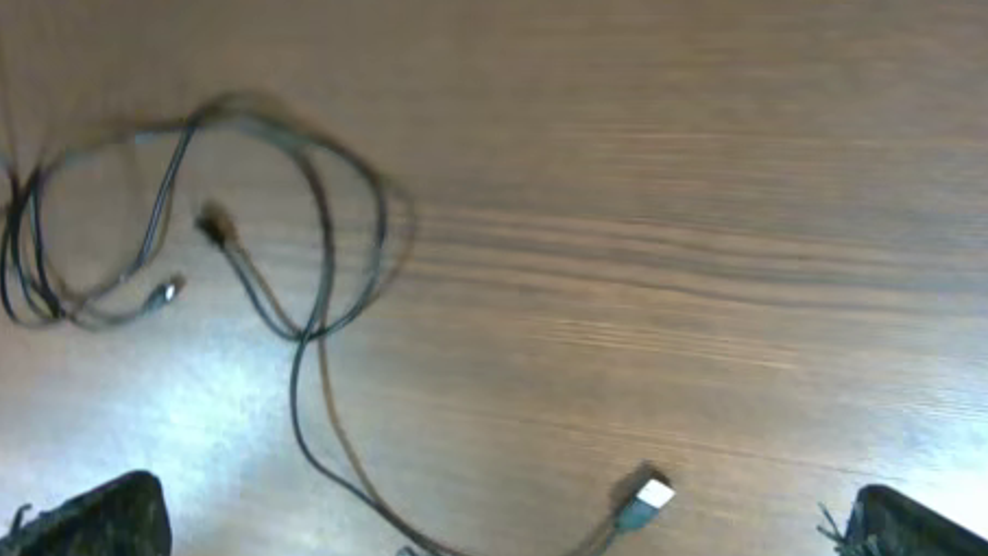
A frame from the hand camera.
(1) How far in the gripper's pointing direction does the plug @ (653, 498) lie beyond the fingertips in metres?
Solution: 0.185 m.
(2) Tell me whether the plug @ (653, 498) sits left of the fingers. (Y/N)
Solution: N.
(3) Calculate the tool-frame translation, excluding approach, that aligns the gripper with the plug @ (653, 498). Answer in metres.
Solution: Right by 0.065 m, then down by 0.171 m.
